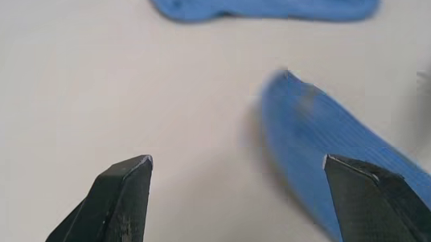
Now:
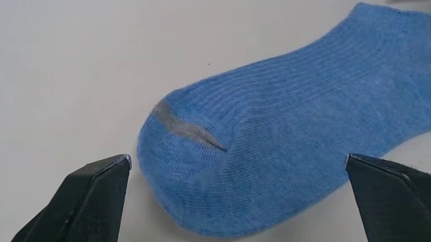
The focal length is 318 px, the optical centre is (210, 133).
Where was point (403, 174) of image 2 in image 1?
on the gripper
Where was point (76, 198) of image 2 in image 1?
on the gripper
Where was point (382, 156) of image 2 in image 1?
hidden
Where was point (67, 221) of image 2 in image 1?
on the gripper
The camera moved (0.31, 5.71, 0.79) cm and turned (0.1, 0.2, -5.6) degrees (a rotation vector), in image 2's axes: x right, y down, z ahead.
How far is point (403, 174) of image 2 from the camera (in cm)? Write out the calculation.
In image 1: it moves with the camera, so can't triangulate
Depth by eye ≈ 7.4 cm
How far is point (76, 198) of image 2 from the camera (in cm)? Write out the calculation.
In image 1: it moves with the camera, so can't triangulate
Depth by eye ≈ 6.7 cm
